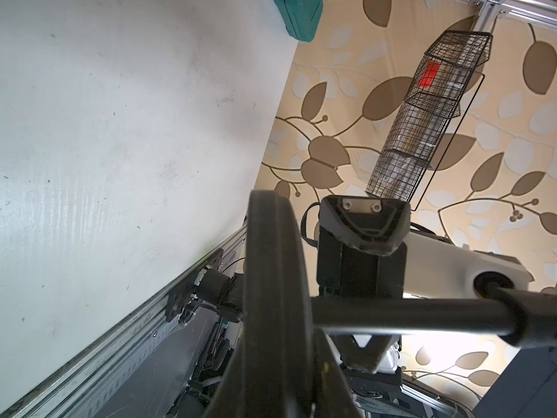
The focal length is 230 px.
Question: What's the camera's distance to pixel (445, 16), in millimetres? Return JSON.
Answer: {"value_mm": 576}

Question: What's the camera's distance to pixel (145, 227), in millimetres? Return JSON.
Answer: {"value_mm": 294}

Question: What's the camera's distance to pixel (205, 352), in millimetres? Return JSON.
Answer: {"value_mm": 810}

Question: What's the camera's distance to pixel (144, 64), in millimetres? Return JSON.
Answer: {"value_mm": 210}

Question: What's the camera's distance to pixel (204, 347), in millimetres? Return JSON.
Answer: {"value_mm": 819}

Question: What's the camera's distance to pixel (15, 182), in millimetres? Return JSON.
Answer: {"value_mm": 155}

